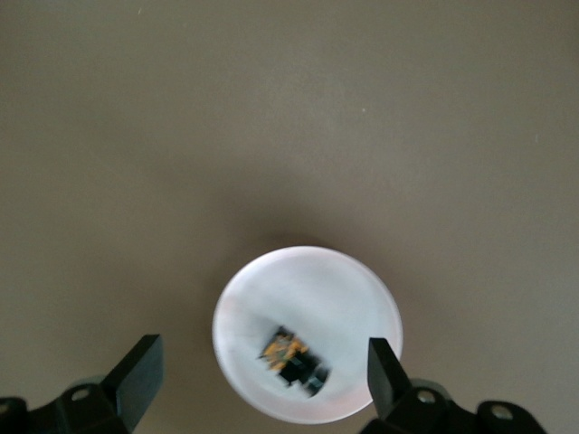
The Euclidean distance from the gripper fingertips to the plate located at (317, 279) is 188 millimeters.
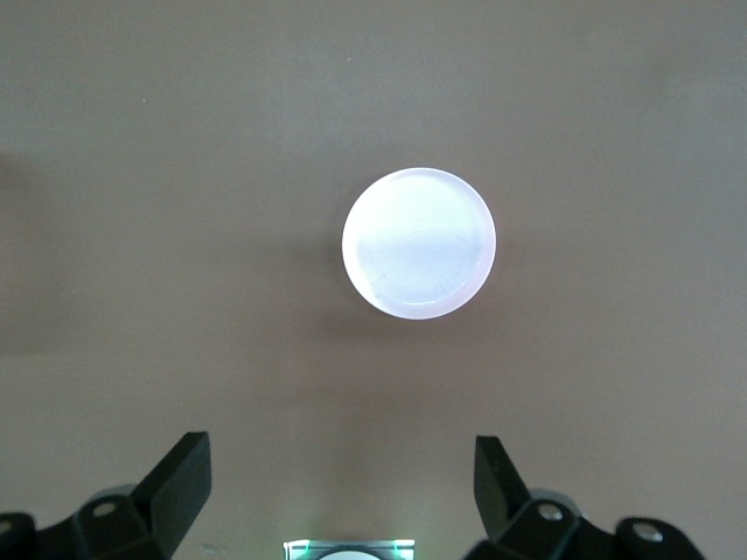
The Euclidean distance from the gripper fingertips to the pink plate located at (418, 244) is 412 millimeters.
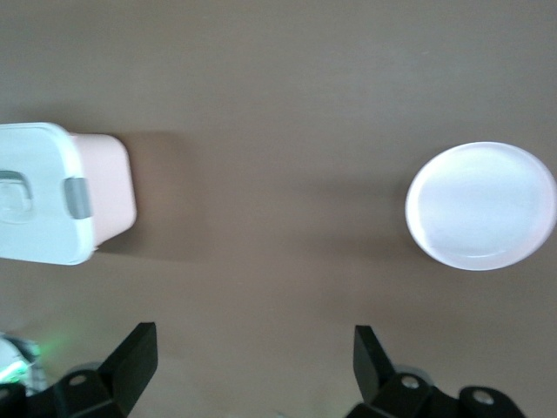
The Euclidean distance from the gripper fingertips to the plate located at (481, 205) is 437 millimeters.
